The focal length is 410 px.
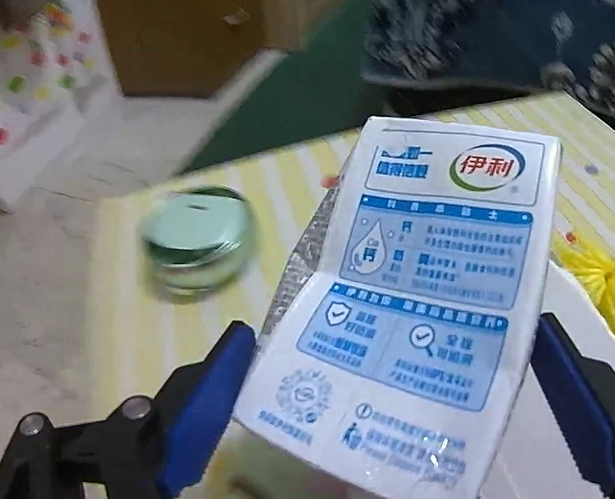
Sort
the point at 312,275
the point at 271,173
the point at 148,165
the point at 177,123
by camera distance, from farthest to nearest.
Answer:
the point at 177,123, the point at 148,165, the point at 271,173, the point at 312,275

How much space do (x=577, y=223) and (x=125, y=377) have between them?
0.28 metres

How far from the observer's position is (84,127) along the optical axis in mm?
1212

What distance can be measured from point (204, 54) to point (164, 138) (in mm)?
278

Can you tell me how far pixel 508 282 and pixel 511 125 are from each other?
26.4cm

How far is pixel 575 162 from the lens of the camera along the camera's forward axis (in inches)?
10.10

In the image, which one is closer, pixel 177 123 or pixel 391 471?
pixel 391 471

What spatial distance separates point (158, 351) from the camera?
0.20 meters

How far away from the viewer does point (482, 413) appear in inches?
2.98

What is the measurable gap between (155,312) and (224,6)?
1197mm

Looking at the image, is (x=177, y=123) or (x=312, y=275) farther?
(x=177, y=123)

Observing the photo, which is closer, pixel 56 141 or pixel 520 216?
pixel 520 216

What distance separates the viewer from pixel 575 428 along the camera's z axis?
0.07 metres

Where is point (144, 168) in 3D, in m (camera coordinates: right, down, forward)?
(-0.461, -0.213, 1.049)

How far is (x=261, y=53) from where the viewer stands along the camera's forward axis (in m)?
1.40

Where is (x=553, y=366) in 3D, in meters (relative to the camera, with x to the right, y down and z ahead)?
(0.059, 0.030, 0.083)

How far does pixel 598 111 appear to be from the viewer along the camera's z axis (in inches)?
16.13

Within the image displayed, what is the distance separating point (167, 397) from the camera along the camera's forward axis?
83 millimetres

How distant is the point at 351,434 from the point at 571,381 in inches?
2.03

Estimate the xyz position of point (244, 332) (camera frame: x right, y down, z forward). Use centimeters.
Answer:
(-1.8, 2.3, 10.9)

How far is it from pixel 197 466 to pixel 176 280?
0.15 meters

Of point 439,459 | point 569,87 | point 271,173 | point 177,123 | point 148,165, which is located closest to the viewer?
point 439,459

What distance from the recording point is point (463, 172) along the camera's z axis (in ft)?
0.34
